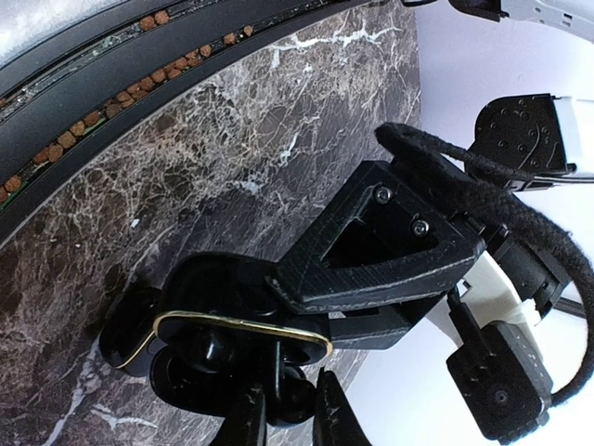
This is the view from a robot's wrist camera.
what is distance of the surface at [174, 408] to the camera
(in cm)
Close to 21.3 centimetres.
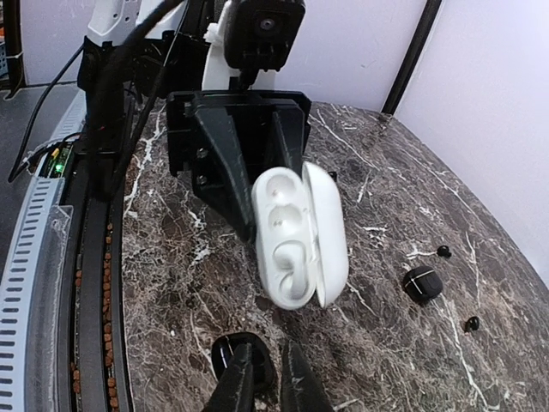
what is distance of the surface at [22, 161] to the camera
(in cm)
Close to 29.9 centimetres.
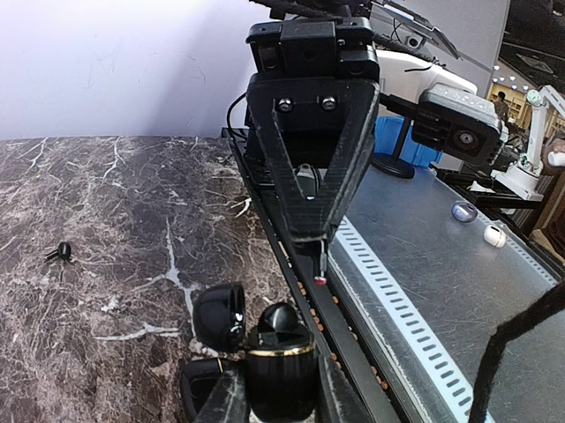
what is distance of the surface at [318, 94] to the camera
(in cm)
Close to 13.5 centimetres.
